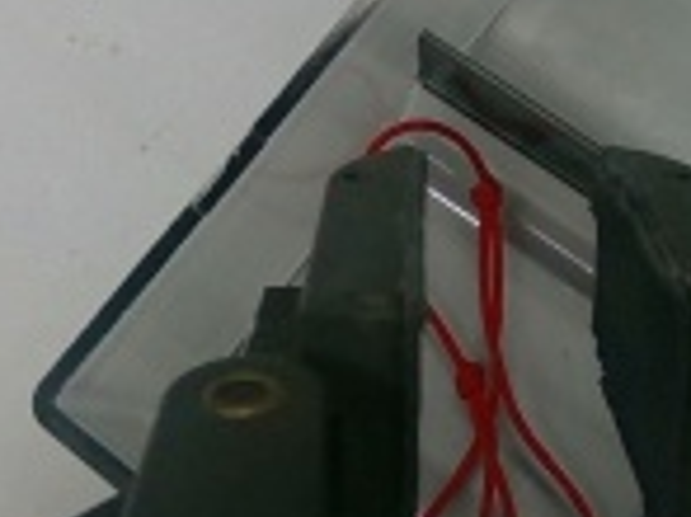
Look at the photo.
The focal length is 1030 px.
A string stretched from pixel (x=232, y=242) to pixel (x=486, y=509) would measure 5.1 cm.
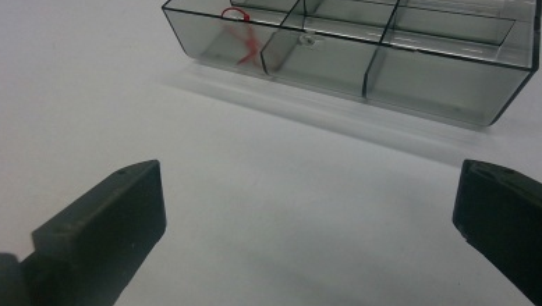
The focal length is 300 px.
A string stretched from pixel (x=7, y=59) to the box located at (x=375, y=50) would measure 29.2 cm.
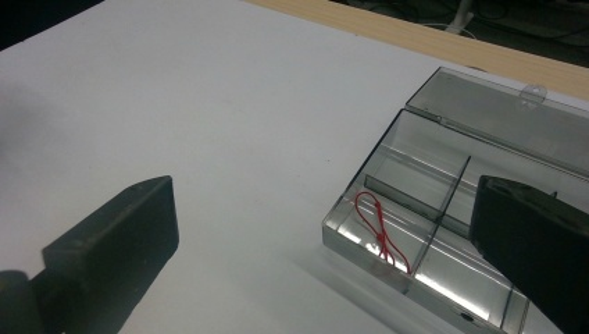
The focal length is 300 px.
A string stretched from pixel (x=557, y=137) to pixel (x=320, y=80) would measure 22.9 cm.
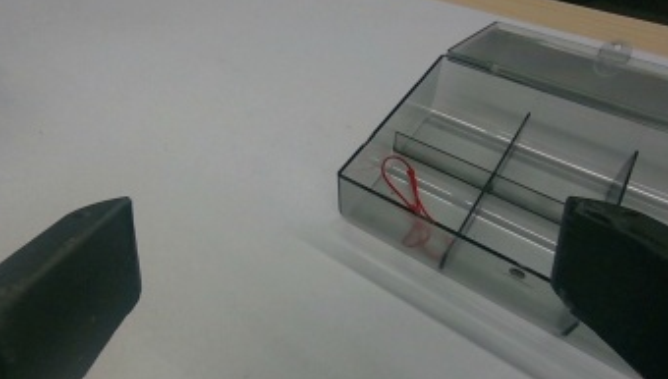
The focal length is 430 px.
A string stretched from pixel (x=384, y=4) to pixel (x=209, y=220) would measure 27.6 cm.
